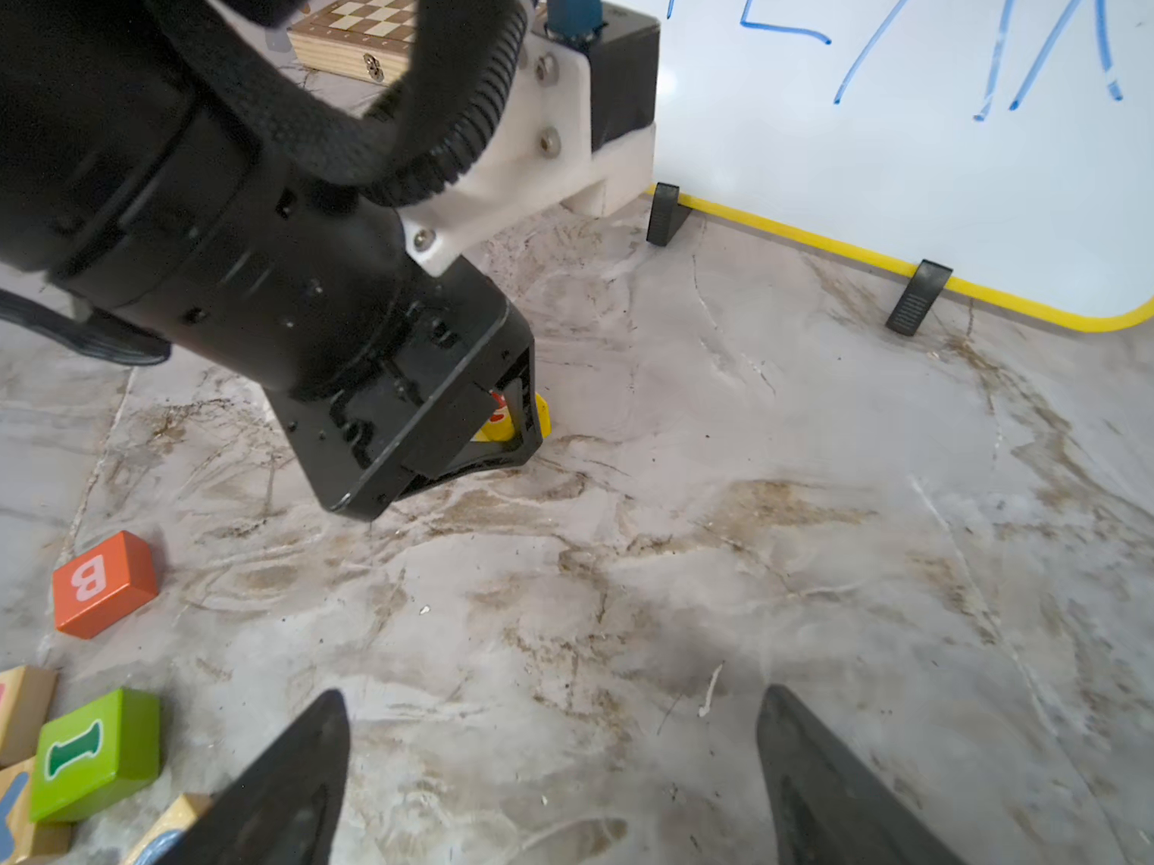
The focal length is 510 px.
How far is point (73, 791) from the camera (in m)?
0.165
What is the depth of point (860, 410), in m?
0.230
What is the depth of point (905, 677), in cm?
17.1
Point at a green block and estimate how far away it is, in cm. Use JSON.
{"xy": [98, 757], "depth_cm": 17.0}
